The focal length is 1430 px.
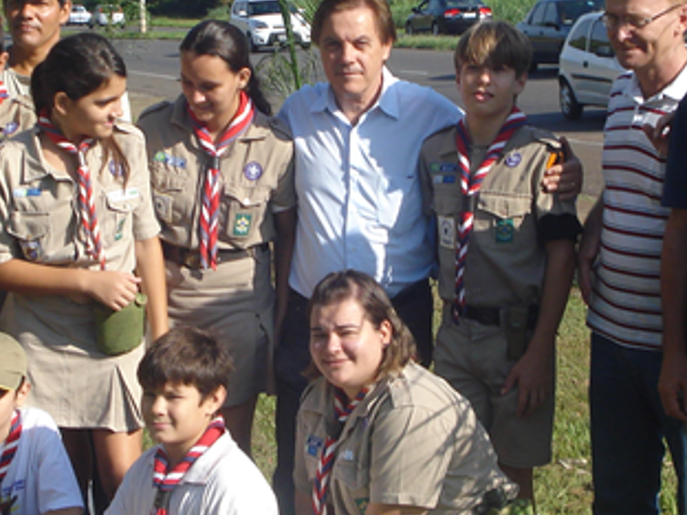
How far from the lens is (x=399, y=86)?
4459 mm

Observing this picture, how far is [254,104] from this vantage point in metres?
4.53

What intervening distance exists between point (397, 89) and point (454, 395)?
3.42ft

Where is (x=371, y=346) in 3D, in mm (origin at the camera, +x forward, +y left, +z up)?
(3758, -72, -234)

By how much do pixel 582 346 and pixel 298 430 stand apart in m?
4.32

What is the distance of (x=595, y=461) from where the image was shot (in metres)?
4.17

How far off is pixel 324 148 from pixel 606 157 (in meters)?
0.87

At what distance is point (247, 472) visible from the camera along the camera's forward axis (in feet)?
12.5

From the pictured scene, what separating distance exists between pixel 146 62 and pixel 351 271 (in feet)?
106

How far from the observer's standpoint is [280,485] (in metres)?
4.78

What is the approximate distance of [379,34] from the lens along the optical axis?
4.25m

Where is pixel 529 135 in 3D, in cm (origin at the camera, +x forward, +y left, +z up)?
(418, -54, 36)

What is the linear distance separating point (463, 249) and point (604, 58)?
635 inches

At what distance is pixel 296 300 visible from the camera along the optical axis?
4.50m

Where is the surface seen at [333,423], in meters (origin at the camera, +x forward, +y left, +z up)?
(3.91, 0.03, -0.45)

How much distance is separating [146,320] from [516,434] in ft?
3.85

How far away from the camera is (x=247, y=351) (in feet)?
14.8

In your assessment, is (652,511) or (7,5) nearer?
(652,511)

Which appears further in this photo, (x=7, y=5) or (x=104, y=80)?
(x=7, y=5)

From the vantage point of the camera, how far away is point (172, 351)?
3.74 m

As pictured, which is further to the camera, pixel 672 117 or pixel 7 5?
pixel 7 5
